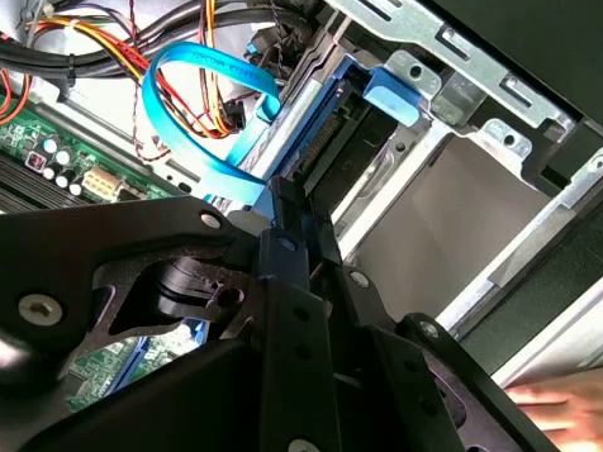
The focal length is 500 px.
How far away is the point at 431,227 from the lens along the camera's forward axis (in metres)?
0.262

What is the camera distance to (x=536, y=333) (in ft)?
0.549

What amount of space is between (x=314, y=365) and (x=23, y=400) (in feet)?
0.143

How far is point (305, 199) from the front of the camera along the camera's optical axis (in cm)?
15.8

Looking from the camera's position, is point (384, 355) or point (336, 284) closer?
point (384, 355)

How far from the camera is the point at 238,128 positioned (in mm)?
279

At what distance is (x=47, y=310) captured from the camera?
0.222 ft

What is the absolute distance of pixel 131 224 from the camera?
9.3cm

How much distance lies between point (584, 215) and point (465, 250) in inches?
2.46

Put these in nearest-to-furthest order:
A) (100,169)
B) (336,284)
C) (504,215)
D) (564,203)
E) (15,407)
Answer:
(15,407), (336,284), (564,203), (504,215), (100,169)

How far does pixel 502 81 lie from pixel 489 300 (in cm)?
6.9

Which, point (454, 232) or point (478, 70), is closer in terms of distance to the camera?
point (478, 70)

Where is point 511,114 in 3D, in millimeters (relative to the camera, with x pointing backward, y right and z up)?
(-153, 61, 32)

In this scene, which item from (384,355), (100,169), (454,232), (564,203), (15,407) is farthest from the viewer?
(100,169)

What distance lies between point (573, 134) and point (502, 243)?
0.046 metres

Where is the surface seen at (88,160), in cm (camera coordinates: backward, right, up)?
(-30.1, -13.2, 4.1)

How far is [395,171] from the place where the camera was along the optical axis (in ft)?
0.541

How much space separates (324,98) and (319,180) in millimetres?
26

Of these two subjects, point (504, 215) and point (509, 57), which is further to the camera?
point (504, 215)

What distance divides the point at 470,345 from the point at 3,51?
0.742 feet

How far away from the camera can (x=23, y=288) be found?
0.068 m

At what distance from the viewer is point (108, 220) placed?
9.1cm

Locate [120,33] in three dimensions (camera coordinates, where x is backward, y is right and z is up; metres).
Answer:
(-0.270, -0.099, 0.105)
